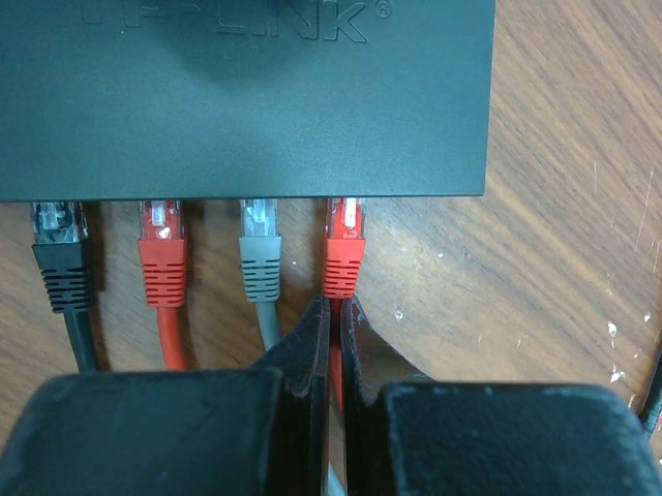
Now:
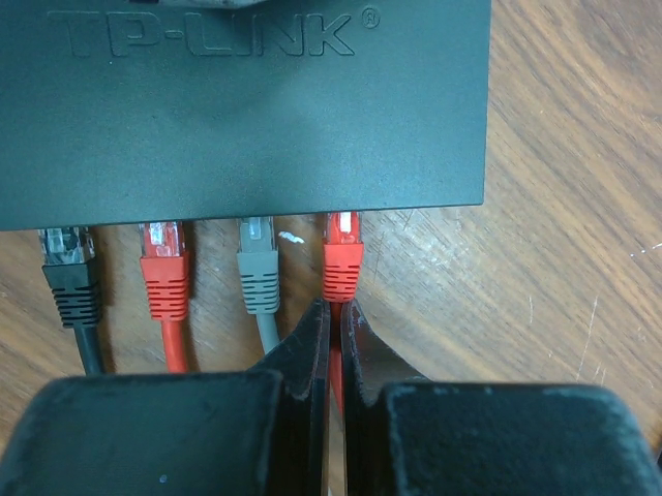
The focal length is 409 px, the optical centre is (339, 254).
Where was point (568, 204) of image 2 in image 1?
[629, 70]
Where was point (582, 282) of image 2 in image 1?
[640, 151]
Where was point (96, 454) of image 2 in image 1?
on the gripper
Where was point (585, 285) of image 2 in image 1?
[643, 155]
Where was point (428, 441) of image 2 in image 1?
on the gripper
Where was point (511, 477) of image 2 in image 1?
on the gripper
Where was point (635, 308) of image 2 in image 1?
out of view
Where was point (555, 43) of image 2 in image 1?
out of view
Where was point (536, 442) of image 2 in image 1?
on the gripper
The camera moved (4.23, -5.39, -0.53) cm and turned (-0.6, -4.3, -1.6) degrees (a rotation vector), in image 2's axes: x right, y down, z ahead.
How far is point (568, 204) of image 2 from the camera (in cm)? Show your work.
Match in image 1: (629, 70)
Lens distortion: small
Corrected for the turn = (629, 70) rotated by (0.6, 4.3, 1.6) degrees = (685, 63)
Parallax in y = 63 − 204 = -141 px
Pixels from centre = 63 − 254 = -191 px
Depth = (focal length × move down − pixels from centre × move ahead) / parallax = (409 × (-5.39) − (-191) × (-0.53)) / (-141) = (-2204.51 − 101.23) / (-141) = -2305.74 / (-141) = 16.4 cm
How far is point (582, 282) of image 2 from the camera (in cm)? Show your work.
Match in image 1: (640, 151)
Lens distortion: small
Corrected for the turn = (640, 151) rotated by (0.6, 4.3, 1.6) degrees = (694, 149)
Parallax in y = 149 − 282 = -133 px
Pixels from centre = 149 − 254 = -105 px
Depth = (focal length × move down − pixels from centre × move ahead) / parallax = (409 × (-5.39) − (-105) × (-0.53)) / (-133) = (-2204.51 − 55.65) / (-133) = -2260.16 / (-133) = 17.0 cm
